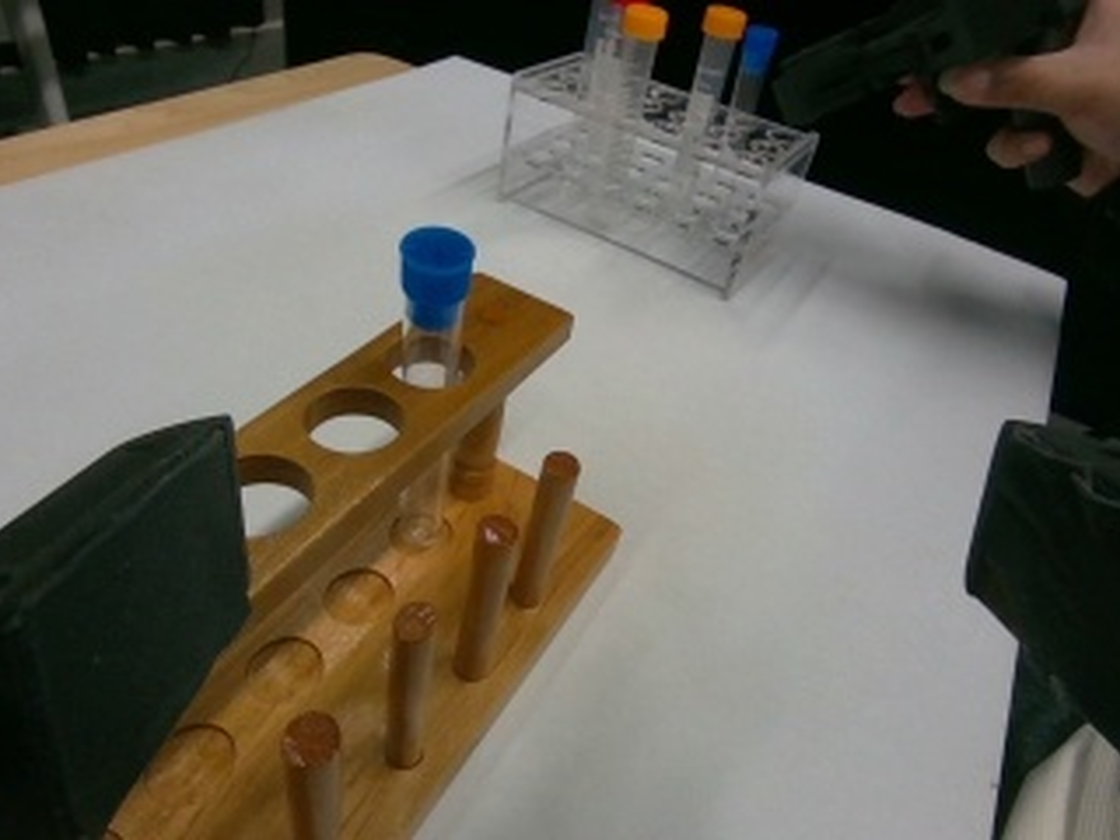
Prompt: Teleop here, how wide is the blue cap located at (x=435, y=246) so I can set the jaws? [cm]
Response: 1.4 cm

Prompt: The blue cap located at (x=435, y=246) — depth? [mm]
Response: 168 mm

